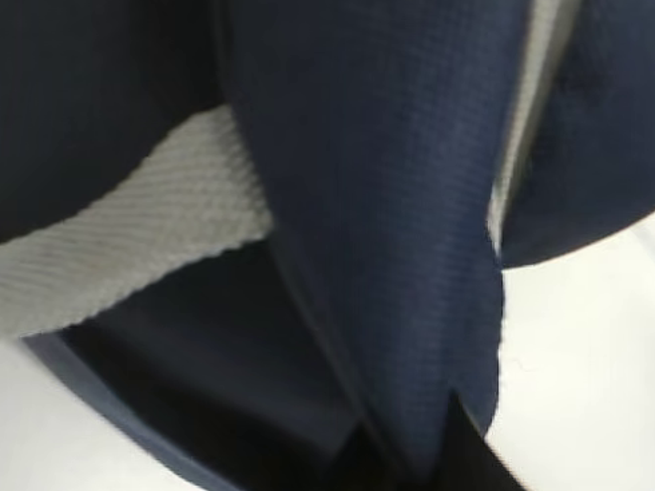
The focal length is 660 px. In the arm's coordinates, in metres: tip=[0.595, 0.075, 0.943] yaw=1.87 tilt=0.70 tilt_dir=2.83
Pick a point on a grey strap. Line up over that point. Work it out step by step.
Grey strap: pixel (124, 245)
Going straight down, the gripper lands at: (223, 428)
Gap right in the image ≈ -0.052 m
Gap up in the image ≈ 0.032 m
Image right, in the arm's axes = (cos(yaw), sin(yaw)) = (cos(1.87), sin(1.87)) = (-0.295, 0.956)
Image up, in the arm's axes = (-sin(yaw), cos(yaw)) = (-0.956, -0.295)
Move = gap right × image right + gap up × image up = -0.052 × (-0.295, 0.956) + 0.032 × (-0.956, -0.295) = (-0.015, -0.059) m
Goal = tip + move = (0.595, 0.075) + (-0.015, -0.059) = (0.580, 0.016) m
Length of the move = √((-0.015)² + (-0.059)²) = 0.061 m
Lined up already (within 0.02 m)? 0.061 ≥ 0.02, so no
